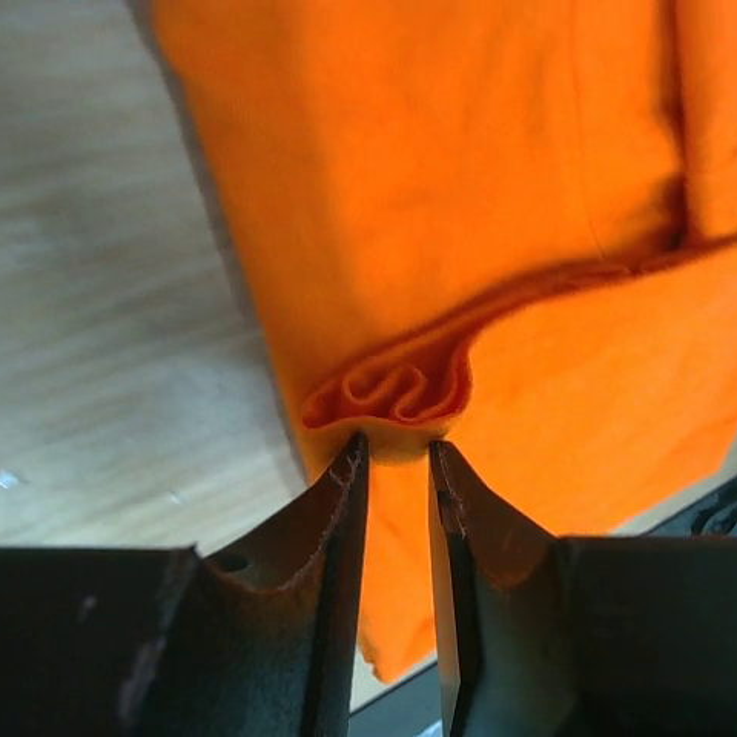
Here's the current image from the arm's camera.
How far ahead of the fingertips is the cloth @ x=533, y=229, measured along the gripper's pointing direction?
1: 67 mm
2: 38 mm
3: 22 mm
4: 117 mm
2

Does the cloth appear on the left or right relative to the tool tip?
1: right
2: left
1

